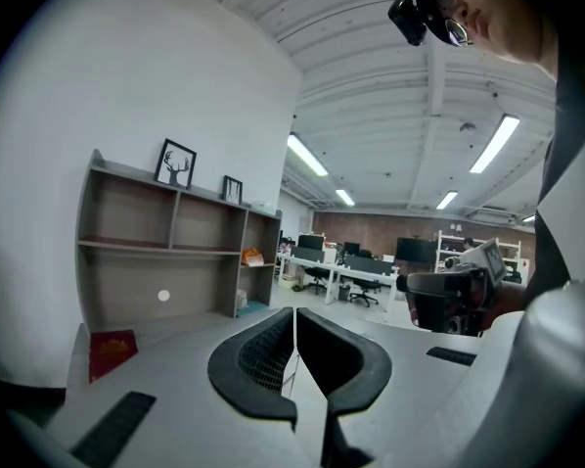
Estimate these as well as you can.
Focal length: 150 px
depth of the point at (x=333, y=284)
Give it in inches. Around 125.5 inches
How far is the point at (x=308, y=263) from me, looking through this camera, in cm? Around 292.3 centimeters
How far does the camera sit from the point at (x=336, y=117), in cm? Around 173.1 centimeters
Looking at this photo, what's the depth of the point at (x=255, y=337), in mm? Around 66 millimeters
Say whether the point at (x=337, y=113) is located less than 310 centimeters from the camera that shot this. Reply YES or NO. YES
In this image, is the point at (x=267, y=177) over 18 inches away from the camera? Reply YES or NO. YES
